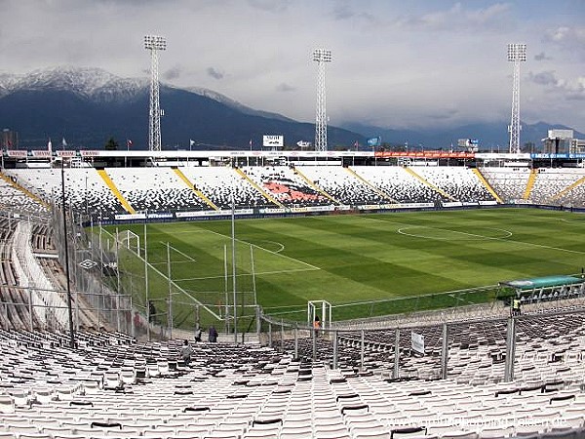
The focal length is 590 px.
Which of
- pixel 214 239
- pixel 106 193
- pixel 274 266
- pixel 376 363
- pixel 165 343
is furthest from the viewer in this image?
pixel 106 193

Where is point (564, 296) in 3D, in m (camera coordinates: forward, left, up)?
(28.59, -13.21, -3.72)

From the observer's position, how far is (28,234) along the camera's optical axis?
39.2 metres

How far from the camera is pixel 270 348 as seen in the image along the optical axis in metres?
19.6

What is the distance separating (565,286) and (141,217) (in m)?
50.1

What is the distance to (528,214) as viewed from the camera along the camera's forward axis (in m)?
76.8

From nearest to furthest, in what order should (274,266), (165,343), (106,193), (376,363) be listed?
(376,363)
(165,343)
(274,266)
(106,193)

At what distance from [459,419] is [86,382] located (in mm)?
7954

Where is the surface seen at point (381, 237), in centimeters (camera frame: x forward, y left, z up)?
(5462, -829, -168)

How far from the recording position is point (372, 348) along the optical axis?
19.9m

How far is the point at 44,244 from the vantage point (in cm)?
4275

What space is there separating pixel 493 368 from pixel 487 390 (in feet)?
12.5

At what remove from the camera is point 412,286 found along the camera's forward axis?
1352 inches

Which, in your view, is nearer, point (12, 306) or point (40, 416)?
point (40, 416)

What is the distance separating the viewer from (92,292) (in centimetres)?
2652

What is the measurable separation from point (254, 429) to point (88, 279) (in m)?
22.5

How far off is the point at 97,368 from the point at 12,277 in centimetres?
1567

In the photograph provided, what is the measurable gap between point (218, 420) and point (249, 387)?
377cm

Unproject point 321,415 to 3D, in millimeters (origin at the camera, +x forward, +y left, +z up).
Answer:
(7535, -369, -2506)

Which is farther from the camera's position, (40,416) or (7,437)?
(40,416)

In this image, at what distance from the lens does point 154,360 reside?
15.8 meters

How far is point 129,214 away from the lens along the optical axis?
224 feet
